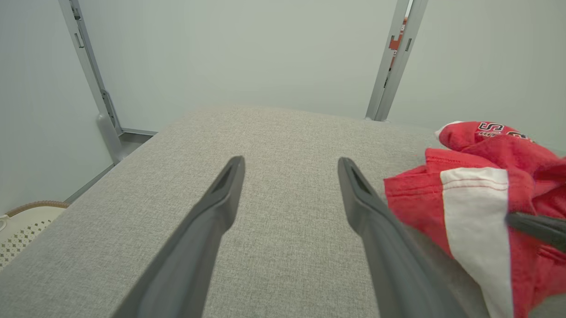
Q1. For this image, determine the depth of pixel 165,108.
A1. 847 mm

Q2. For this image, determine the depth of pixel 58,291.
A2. 174 mm

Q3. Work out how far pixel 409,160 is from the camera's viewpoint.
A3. 329 mm

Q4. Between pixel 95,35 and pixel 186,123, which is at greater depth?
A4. pixel 95,35

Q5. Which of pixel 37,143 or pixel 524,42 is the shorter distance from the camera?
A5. pixel 37,143

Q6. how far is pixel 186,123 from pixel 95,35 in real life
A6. 648 mm

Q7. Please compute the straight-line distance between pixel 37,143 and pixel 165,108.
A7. 414 mm

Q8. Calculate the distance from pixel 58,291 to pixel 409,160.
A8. 414 mm

